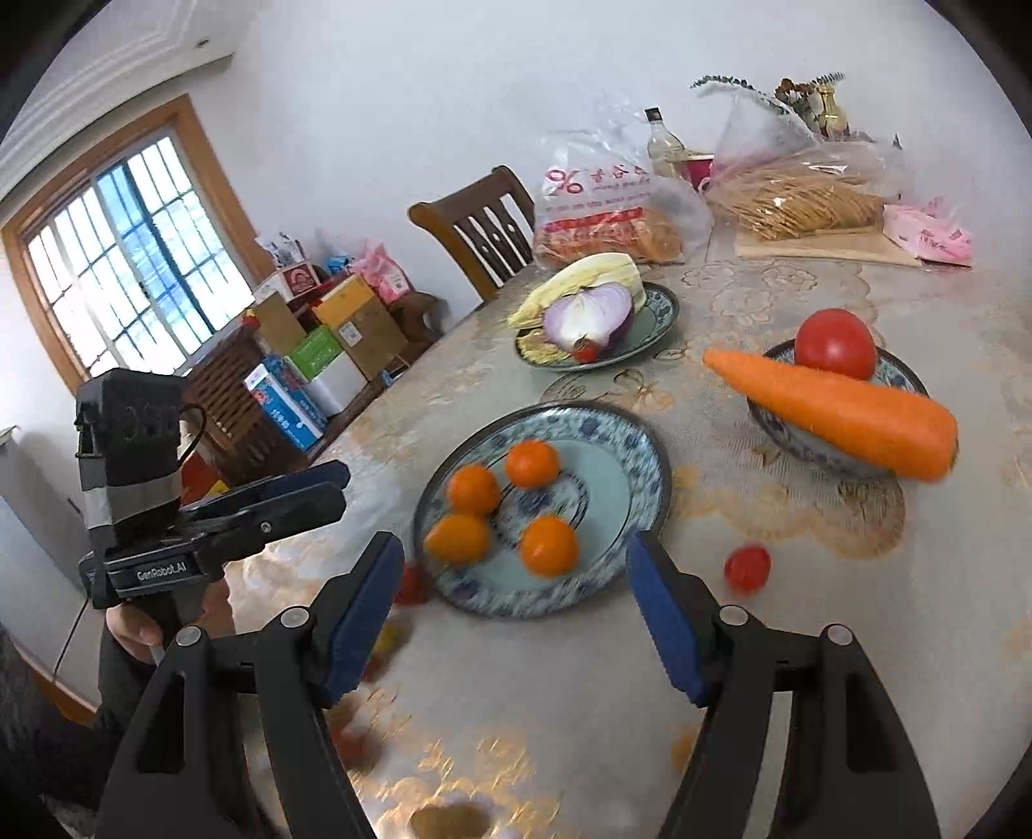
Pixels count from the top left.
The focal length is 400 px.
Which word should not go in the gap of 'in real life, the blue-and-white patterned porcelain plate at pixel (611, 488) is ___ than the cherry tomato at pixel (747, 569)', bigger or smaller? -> smaller
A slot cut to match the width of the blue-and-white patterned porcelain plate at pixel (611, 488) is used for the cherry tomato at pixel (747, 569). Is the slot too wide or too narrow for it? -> too wide
